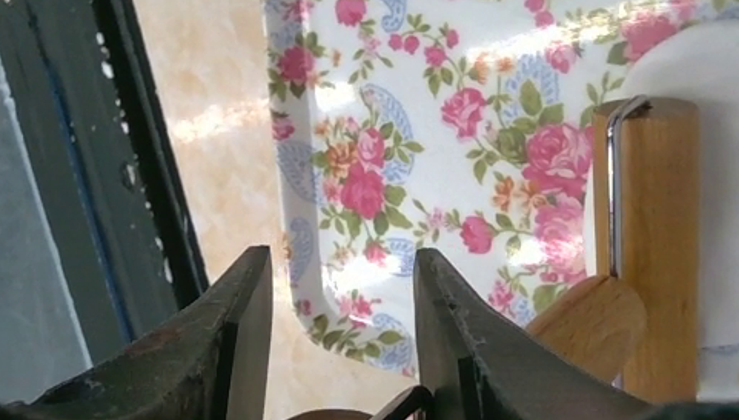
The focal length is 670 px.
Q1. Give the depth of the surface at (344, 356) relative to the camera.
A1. 33.0 cm

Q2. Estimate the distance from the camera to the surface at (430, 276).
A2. 12.6 cm

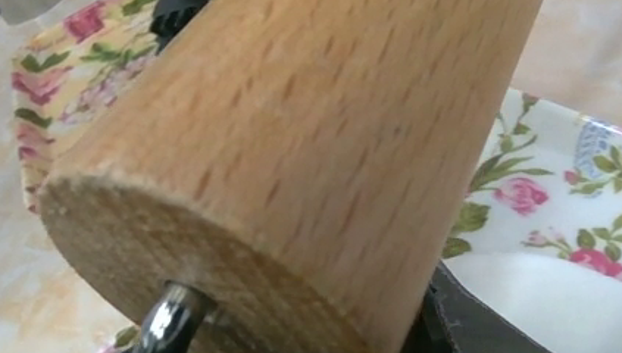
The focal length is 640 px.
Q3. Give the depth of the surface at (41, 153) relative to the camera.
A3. 37.9 cm

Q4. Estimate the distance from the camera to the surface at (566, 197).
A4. 22.9 cm

